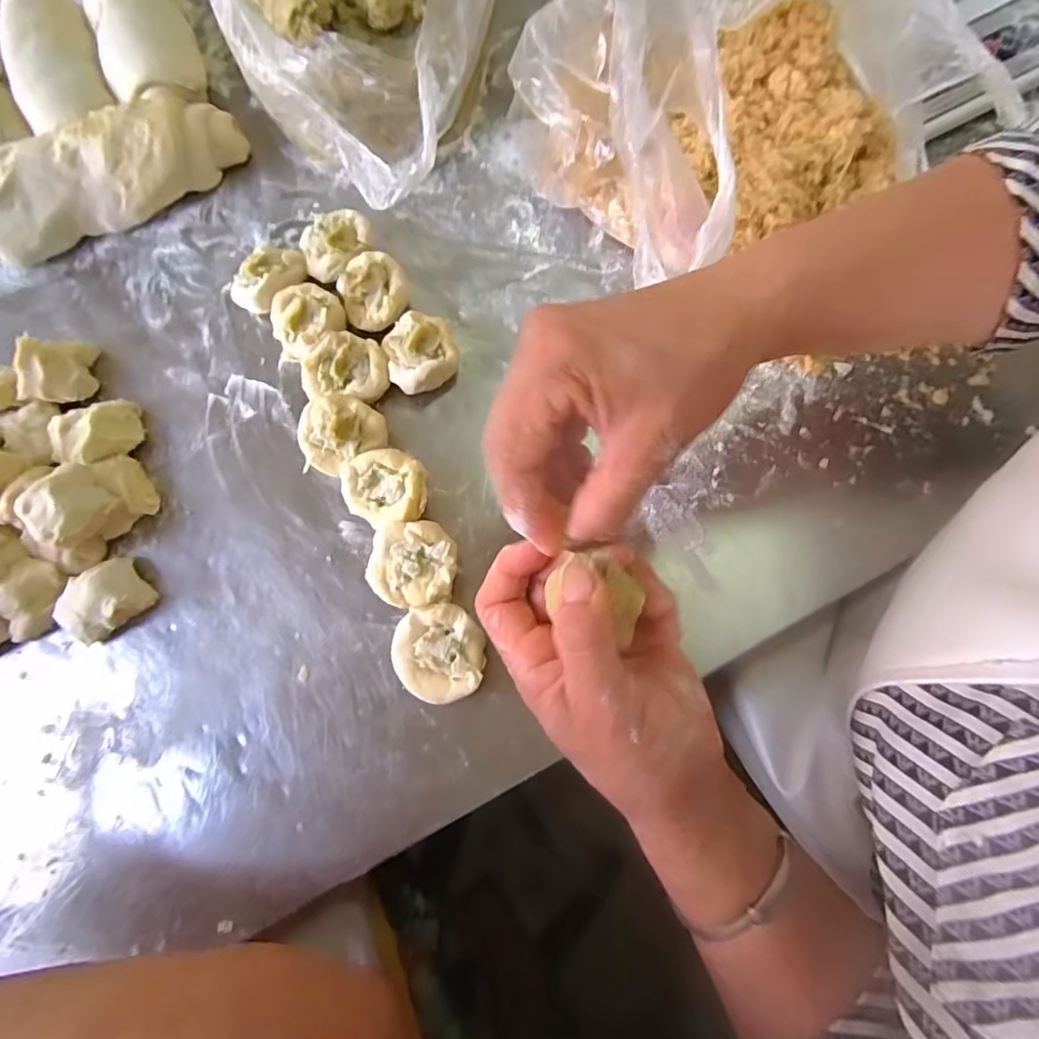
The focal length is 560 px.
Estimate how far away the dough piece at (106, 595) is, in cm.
35.2
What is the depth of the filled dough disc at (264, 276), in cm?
39.7
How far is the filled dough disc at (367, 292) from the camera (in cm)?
39.0
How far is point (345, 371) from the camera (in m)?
0.36
